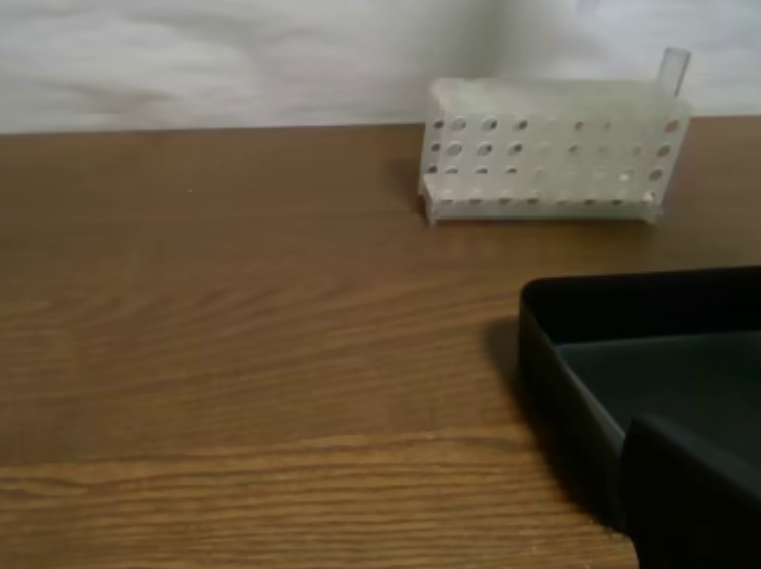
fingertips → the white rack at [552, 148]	42 cm
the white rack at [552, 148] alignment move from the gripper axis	17 cm to the right, 9 cm down
